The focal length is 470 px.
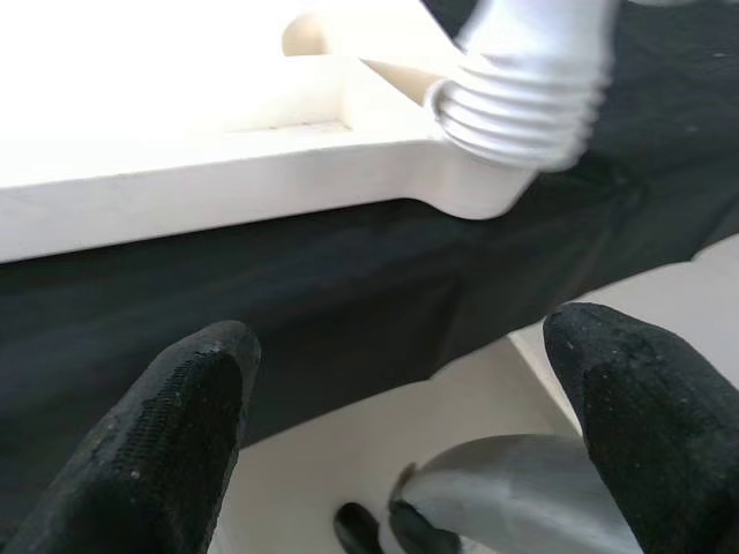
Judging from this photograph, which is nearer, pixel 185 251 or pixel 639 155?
pixel 185 251

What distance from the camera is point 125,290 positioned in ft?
0.61

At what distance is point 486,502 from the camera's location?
37.0 cm

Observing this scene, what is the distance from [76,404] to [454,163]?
185mm

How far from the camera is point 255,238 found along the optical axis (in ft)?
0.69

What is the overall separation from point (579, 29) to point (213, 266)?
0.17 meters

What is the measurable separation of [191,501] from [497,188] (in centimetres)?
20.1

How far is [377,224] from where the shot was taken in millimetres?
230

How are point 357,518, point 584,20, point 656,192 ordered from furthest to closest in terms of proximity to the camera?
point 357,518 > point 656,192 > point 584,20

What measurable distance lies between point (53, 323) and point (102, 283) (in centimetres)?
2.2

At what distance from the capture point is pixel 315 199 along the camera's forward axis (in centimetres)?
21.6

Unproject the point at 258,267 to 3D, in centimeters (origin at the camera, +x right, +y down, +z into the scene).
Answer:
(-4.8, -0.4, 20.2)

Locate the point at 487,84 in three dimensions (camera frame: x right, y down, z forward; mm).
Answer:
(46, -76, 184)

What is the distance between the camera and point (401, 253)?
0.23 meters

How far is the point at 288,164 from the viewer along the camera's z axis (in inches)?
7.53

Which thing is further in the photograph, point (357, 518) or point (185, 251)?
point (357, 518)

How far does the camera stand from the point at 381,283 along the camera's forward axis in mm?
220

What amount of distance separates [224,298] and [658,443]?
0.16 m

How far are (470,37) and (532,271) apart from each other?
15.5 cm

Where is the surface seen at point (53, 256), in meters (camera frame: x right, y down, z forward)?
(-0.126, -0.008, 0.186)

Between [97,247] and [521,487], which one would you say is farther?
[521,487]

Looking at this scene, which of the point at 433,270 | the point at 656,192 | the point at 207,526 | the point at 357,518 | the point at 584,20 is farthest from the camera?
the point at 357,518

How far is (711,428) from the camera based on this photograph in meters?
0.06
